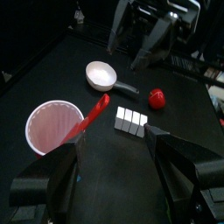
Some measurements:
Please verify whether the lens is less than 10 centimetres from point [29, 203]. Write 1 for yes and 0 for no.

1

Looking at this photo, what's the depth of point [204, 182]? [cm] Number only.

7.2

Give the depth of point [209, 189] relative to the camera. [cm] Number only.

7.2

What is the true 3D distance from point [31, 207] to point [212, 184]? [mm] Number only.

94

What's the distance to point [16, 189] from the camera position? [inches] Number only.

2.7

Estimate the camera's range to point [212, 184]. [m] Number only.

0.072

